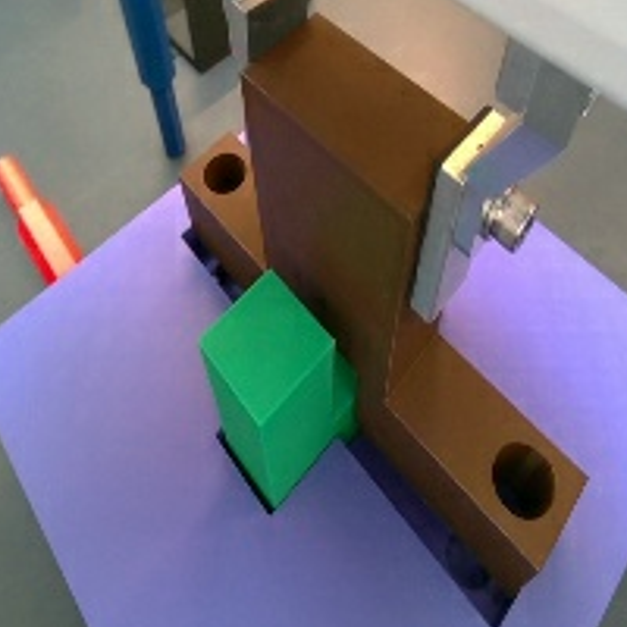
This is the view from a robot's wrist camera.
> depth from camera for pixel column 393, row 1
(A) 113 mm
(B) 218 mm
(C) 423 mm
C
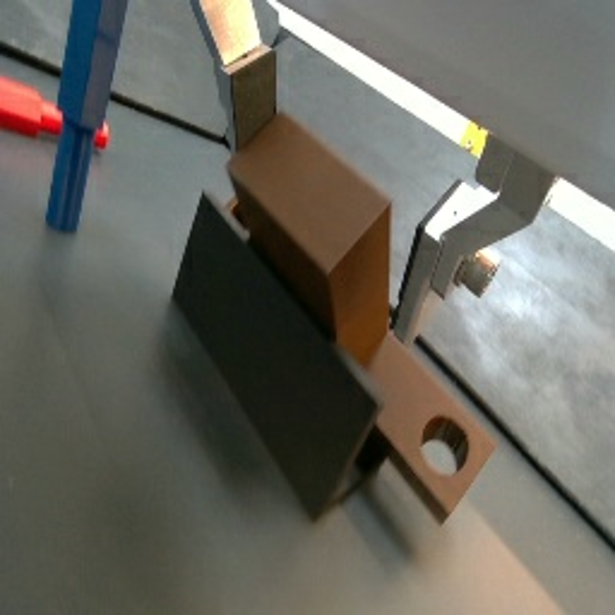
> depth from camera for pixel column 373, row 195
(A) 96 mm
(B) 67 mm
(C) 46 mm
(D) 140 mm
D
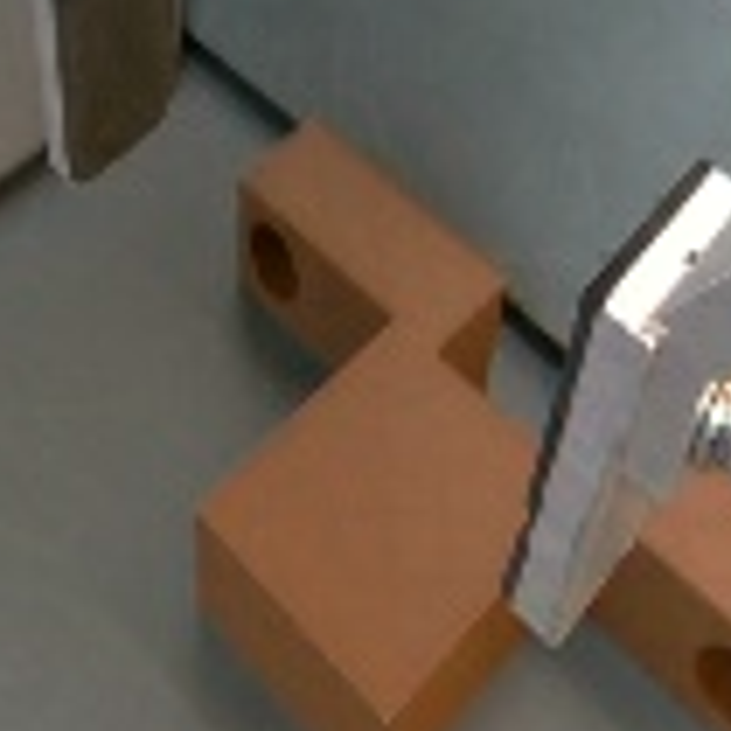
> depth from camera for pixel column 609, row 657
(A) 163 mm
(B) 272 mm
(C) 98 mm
B
